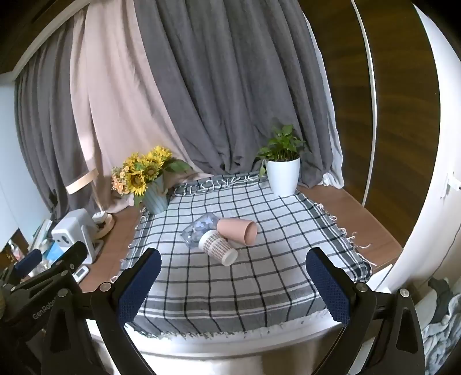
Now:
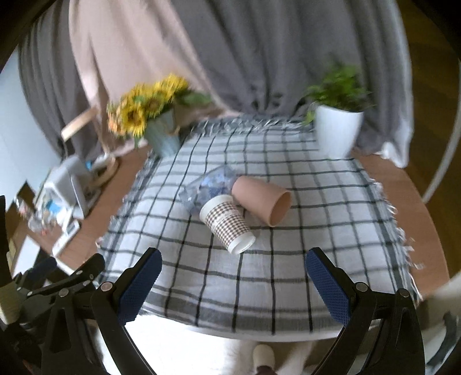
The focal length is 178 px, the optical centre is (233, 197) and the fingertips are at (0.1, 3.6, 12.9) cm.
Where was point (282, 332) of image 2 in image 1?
[270, 305]
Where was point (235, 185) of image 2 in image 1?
[218, 224]
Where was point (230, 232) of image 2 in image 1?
[222, 250]
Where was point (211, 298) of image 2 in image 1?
[217, 294]
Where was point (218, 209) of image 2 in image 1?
[211, 238]
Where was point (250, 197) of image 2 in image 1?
[229, 229]
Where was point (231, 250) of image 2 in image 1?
[224, 261]
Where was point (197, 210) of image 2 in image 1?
[195, 244]
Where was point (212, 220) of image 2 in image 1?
[208, 246]
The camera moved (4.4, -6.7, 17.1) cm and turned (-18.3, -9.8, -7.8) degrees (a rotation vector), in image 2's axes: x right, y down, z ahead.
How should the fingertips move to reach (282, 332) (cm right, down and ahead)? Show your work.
Same point in image 1: (270, 305)
Lens distortion: too large to triangulate
Depth: about 20.2 cm
Right of the camera: about 7.4 cm
Down from the camera: about 20.1 cm
Offset = (right, down, depth) - fingertips = (7.4, 20.1, 20.2) - (0.1, 3.6, 12.9) = (7.3, 16.5, 7.3) cm
Between the fingers? no
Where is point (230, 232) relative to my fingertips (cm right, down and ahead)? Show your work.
Same point in image 1: (222, 250)
Lens distortion: small
With the camera's turn undone = (222, 250) rotated by (18.3, 9.8, 7.8) degrees = (250, 192)
Disparity in y = 192 - 232 = -40 px
Pixels from centre = 192 - 197 = -5 px
Depth = (focal length * move down - pixels from centre * move ahead) / disparity = (178 * (-6.7) - (-5) * 17.1) / (-40) = (-1192.6 - (-85.5)) / (-40) = -1107.1 / (-40) = 27.7 cm
Right of the camera = (x - centre x) * depth / focal length = (230 - 233) * 27.7 / 178 = -0.5 cm
Down from the camera = (y - centre y) * depth / focal length = (232 - 197) * 27.7 / 178 = 5.4 cm
Offset = (right, down, depth) - fingertips = (-0.5, 5.4, 27.7) - (0.1, 3.6, 12.9) = (-0.6, 1.8, 14.8) cm
Between the fingers? no
